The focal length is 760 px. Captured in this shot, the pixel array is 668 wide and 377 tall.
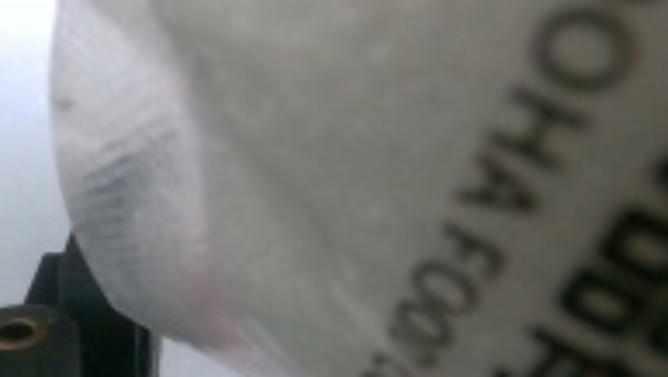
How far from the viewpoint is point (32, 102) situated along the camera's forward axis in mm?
268

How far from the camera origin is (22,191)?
0.247 meters

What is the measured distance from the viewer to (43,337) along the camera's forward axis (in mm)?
79

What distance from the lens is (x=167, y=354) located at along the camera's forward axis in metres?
0.215
